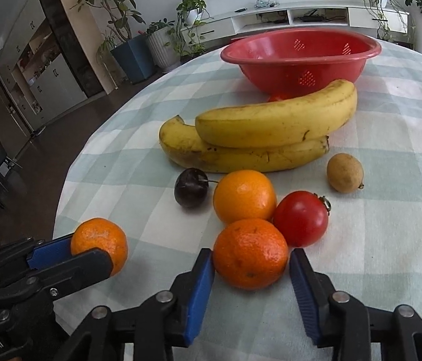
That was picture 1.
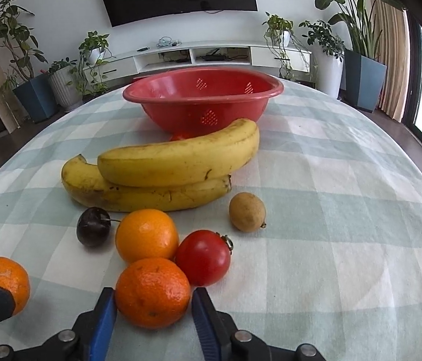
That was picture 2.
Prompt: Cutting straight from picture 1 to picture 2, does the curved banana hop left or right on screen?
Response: left

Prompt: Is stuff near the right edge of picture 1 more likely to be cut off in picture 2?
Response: no

